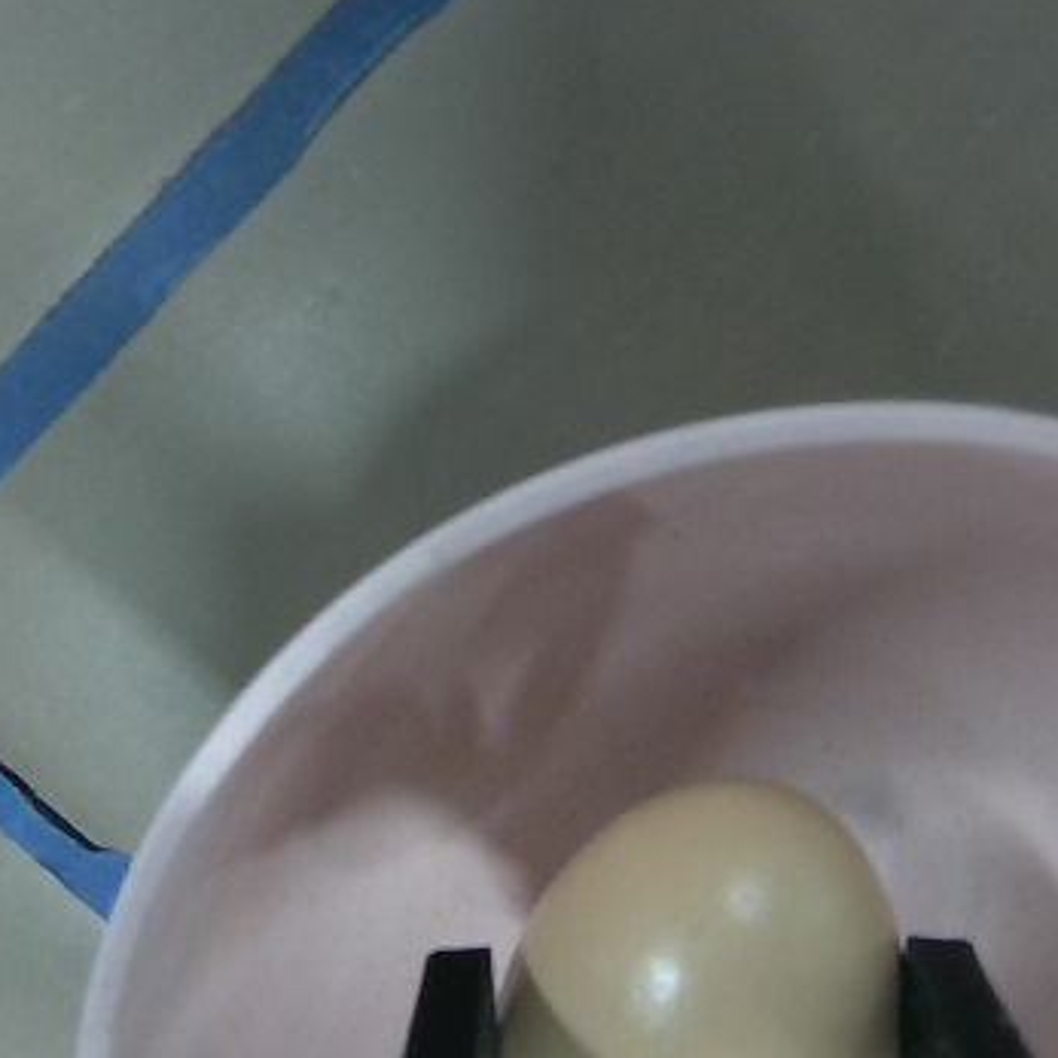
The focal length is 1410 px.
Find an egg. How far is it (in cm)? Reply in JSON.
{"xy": [702, 992], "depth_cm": 14.5}
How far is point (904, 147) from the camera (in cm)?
18.6
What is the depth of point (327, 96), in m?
0.182
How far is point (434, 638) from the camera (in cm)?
16.2
